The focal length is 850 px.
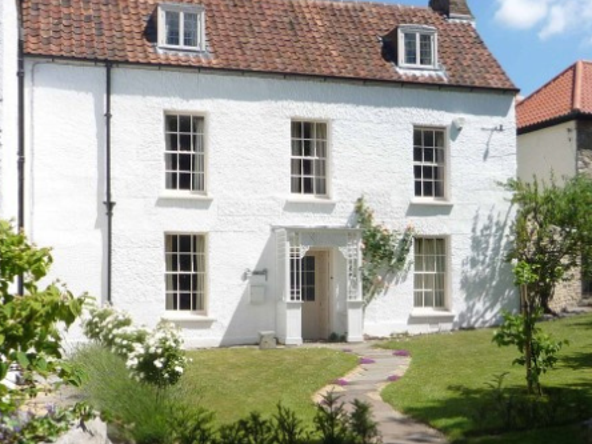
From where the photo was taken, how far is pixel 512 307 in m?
21.6

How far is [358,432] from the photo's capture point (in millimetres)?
9026

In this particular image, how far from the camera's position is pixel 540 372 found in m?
11.5

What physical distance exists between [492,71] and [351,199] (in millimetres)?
5186

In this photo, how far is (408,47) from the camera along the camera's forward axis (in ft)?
69.3

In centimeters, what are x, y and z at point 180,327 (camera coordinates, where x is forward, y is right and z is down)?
(1823, -250, 229)

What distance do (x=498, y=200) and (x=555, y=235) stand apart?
5.70 feet

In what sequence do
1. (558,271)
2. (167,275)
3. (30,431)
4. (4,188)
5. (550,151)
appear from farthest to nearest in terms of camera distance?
(550,151) → (167,275) → (558,271) → (4,188) → (30,431)

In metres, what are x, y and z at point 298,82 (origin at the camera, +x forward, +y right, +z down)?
(19.70, 0.04, -3.22)

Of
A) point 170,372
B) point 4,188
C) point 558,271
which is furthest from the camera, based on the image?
point 558,271

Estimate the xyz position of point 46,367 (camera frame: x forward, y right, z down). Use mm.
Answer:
(4093, -1226, 712)

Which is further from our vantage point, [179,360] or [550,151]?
[550,151]

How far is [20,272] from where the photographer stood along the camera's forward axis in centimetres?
425

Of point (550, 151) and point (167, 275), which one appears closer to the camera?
point (167, 275)

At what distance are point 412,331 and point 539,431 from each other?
10.8 m

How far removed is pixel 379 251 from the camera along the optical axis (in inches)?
789

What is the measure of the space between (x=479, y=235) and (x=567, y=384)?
9.13 m

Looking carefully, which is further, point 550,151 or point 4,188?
point 550,151

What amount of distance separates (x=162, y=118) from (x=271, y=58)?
3.03 meters

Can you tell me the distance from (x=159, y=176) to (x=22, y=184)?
15.1ft

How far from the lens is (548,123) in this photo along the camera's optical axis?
25.6m

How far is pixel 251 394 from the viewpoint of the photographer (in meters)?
12.6

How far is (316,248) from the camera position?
1962 centimetres
